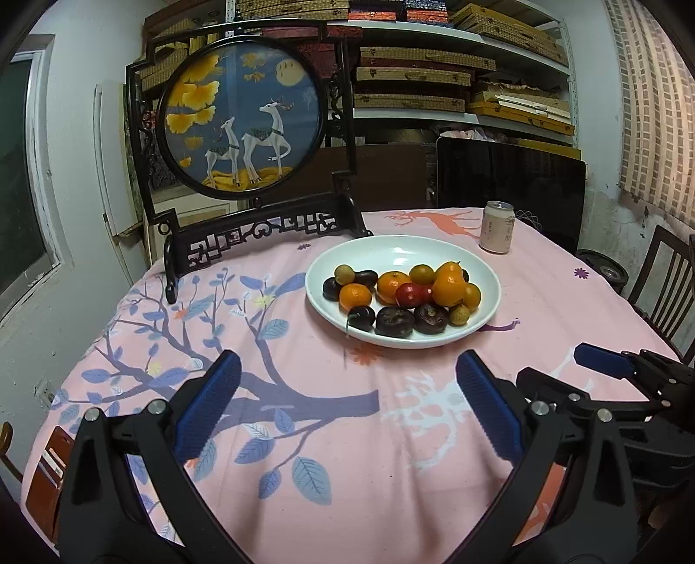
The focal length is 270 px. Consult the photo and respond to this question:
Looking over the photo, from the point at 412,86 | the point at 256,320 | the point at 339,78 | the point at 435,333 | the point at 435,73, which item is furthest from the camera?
the point at 412,86

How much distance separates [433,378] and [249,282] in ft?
0.989

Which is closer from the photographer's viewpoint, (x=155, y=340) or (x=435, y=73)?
(x=155, y=340)

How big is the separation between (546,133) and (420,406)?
1.576m

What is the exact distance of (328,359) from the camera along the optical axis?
264 mm

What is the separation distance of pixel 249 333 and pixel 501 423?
0.933 feet

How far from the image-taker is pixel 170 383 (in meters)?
0.230

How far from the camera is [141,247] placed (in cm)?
119.2

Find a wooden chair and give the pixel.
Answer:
[664,278]

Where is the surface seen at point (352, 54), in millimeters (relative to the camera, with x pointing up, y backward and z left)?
(1050, -945, -21)

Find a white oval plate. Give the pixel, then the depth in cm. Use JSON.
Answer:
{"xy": [403, 252], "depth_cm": 43.7}

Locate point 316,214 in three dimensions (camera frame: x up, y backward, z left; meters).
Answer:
(0.119, -0.517, 0.061)

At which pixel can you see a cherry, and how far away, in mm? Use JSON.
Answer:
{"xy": [361, 317], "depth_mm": 277}

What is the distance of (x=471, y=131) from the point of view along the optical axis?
1075mm

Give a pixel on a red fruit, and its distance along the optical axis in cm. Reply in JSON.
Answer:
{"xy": [409, 294], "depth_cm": 28.3}

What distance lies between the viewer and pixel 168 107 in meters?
0.293

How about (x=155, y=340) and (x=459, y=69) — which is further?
(x=459, y=69)

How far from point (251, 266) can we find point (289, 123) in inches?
10.44

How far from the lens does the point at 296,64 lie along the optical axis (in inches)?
14.32

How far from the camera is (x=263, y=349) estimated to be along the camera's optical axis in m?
0.271

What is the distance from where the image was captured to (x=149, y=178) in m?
0.338

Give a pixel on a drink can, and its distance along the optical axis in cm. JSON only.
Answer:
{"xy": [497, 227], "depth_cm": 42.7}

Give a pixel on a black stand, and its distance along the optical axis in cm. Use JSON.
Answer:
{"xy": [243, 117], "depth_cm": 36.9}
